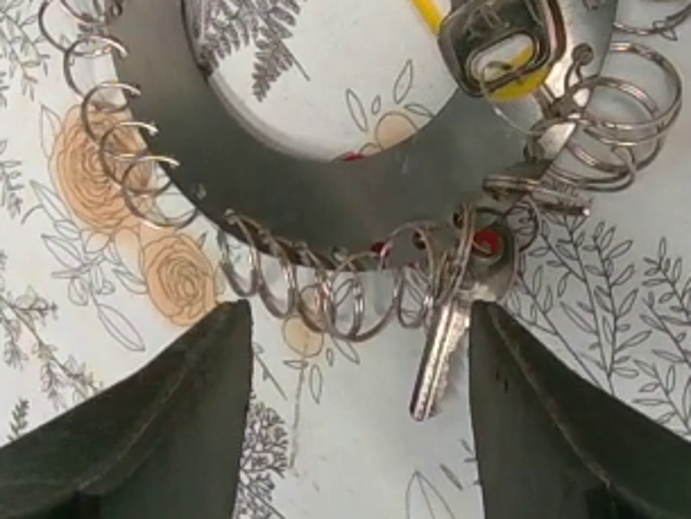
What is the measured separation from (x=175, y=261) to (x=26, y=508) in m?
0.192

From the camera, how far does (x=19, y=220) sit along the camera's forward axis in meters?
0.285

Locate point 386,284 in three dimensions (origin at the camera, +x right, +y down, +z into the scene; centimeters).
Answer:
(1.0, 0.6, 22.2)

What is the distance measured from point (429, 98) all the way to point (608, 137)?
4.2 centimetres

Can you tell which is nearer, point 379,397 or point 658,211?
point 658,211

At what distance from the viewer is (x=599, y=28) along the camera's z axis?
0.178m

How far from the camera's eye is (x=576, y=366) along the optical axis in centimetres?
20.1

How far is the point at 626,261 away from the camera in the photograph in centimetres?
19.0

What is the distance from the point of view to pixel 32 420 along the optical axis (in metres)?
0.303

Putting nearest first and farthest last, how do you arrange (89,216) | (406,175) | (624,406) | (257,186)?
(624,406) → (406,175) → (257,186) → (89,216)

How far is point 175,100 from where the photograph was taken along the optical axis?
0.236 metres

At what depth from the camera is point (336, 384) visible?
236 mm

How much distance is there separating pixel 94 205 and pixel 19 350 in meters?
0.065

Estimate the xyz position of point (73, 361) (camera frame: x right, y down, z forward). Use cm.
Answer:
(-8.6, 3.2, 28.7)

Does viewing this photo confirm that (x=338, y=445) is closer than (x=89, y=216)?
Yes

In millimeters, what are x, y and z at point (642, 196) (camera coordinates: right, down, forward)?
(62, -13, 185)

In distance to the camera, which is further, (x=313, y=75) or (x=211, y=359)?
(x=313, y=75)

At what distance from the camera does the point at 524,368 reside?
0.109 m

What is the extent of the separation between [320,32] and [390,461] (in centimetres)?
11.0

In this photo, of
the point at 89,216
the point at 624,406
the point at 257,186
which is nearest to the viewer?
the point at 624,406

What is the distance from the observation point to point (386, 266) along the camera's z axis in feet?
0.713

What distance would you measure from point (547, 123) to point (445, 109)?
24 mm
